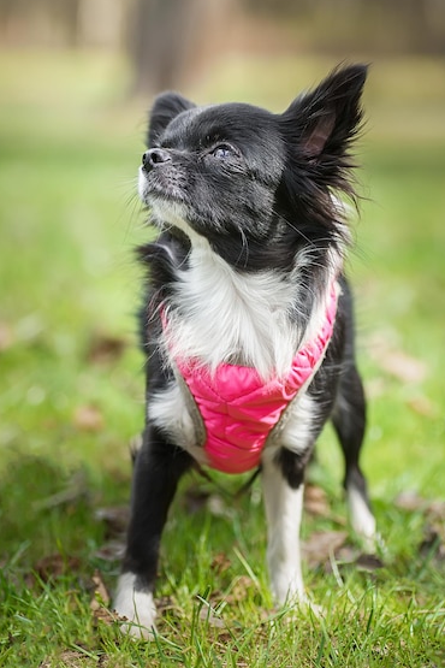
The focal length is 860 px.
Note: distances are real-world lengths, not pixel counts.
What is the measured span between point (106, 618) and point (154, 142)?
150 centimetres

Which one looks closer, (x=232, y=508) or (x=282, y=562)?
(x=282, y=562)

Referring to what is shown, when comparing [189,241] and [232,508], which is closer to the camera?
[189,241]

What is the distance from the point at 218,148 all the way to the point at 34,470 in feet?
5.52

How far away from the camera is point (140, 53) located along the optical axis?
1491cm

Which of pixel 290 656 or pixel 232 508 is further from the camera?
pixel 232 508

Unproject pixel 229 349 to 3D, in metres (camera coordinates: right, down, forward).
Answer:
(0.02, 0.05, 2.63)

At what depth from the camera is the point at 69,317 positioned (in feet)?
17.9

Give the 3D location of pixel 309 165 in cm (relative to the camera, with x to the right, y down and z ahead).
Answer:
(27, -53, 266)

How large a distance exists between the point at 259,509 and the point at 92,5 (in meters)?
29.5

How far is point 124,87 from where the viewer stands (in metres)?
17.9

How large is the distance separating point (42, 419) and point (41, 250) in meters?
3.15

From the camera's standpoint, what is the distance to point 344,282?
10.0ft

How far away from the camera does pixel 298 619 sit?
2.58m

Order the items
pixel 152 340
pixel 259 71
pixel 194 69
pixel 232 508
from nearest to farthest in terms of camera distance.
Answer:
1. pixel 152 340
2. pixel 232 508
3. pixel 194 69
4. pixel 259 71

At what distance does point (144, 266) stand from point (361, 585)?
1.30 m

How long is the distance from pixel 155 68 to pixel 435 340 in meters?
10.9

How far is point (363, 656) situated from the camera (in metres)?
2.36

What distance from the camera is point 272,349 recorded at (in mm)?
2617

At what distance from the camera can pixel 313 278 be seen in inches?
104

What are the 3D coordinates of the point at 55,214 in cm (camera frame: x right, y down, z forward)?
(-168, -120, 865)

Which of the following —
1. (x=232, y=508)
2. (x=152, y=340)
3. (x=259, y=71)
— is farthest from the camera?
(x=259, y=71)

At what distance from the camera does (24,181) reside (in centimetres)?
1044
